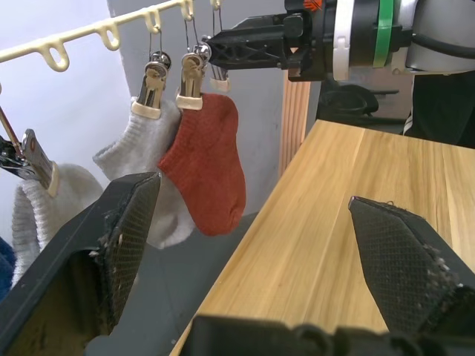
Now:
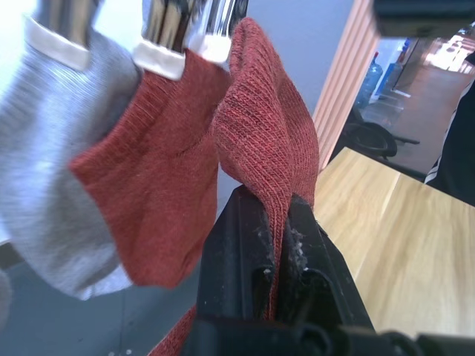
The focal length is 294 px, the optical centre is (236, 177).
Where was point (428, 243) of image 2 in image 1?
[390, 176]
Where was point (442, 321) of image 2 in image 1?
hidden
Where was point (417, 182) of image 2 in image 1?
[379, 132]
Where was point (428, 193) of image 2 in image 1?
[389, 139]
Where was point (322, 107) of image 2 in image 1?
[288, 94]
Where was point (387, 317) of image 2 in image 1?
hidden
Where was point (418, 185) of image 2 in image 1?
[380, 135]
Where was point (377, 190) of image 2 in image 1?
[347, 147]
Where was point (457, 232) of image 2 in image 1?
[412, 162]
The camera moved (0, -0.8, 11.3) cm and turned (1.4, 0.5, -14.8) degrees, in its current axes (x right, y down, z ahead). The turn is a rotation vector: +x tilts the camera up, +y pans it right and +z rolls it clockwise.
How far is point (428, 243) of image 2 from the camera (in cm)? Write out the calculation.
In image 1: (390, 176)
Lens distortion: small
Corrected for the turn = (390, 176) rotated by (-1.4, -0.5, 14.8) degrees = (381, 222)
Shift in x = 381 - 428 = -47 px
Pixels from centre = 381 - 236 = 145 px
Depth = (focal length × move right - pixels from centre × move ahead) / shift = (294 × 0 - 145 × 11.3) / (-47) = (0 - 1638.5) / (-47) = -1638.5 / (-47) = 34.9 cm
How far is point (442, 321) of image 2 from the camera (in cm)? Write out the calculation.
In image 1: hidden, so can't triangulate
Estimated depth ≈ 26.9 cm
